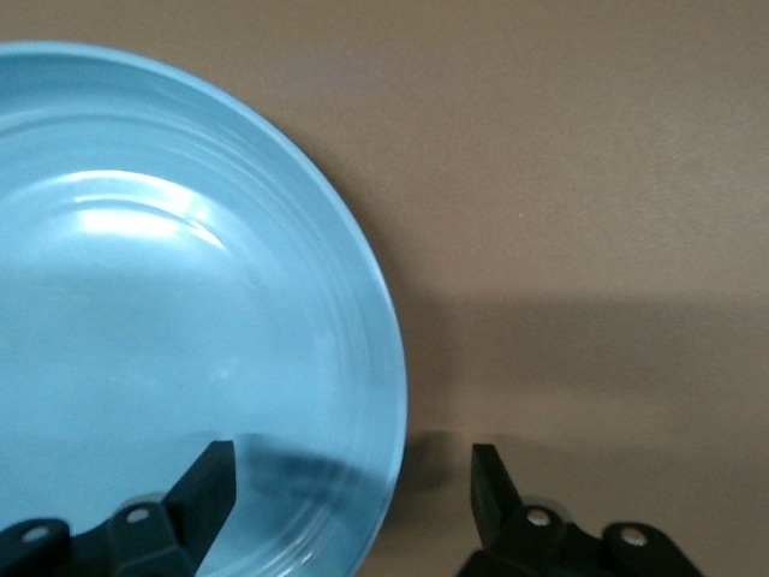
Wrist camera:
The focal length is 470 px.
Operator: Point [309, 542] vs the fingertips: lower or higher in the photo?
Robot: lower
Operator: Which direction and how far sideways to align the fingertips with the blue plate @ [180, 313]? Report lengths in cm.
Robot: left 5.8 cm
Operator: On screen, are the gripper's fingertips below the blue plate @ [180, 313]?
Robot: yes
